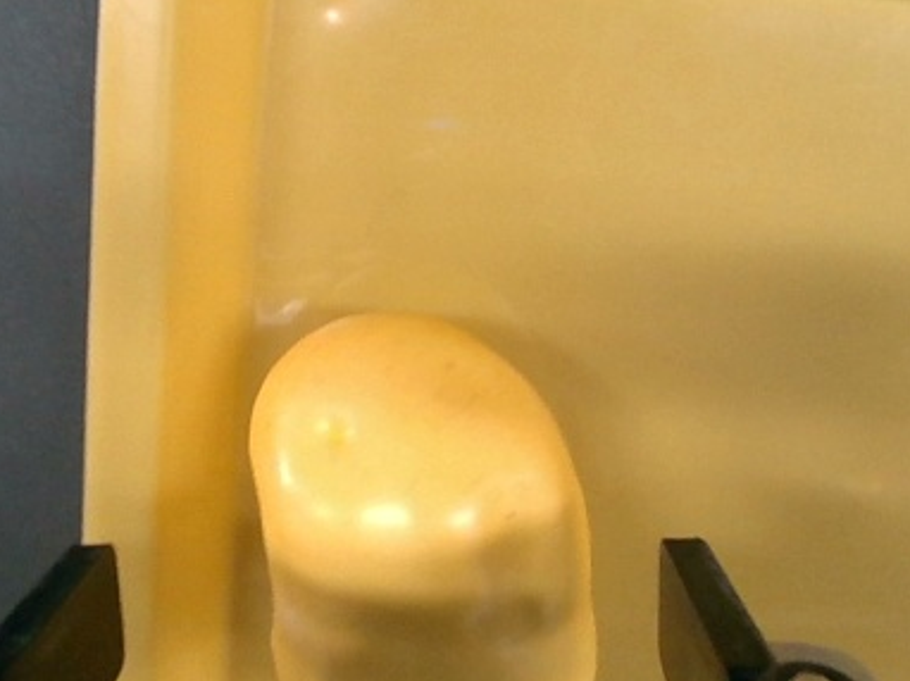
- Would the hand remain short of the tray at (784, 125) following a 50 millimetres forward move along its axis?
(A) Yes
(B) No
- B
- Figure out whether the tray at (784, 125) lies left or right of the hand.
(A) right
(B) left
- A
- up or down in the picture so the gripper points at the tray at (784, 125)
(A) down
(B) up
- B
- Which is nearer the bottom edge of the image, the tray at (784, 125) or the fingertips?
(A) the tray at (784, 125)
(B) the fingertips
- B
